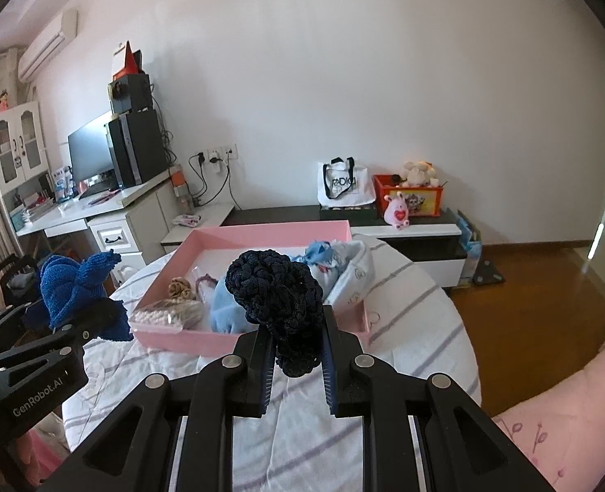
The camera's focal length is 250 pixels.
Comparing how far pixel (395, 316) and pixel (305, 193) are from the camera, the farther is pixel (305, 193).
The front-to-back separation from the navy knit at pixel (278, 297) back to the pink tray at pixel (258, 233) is 36.9 centimeters.
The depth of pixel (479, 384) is 20.3 centimeters.
